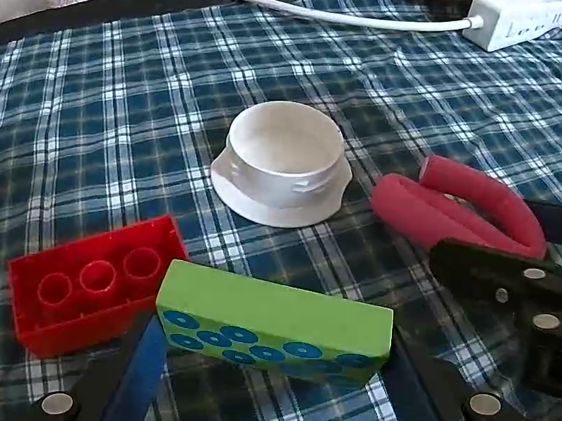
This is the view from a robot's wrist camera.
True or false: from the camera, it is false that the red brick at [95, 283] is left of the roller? false
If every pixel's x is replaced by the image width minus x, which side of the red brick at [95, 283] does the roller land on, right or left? left
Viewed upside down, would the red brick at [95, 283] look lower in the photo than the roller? no
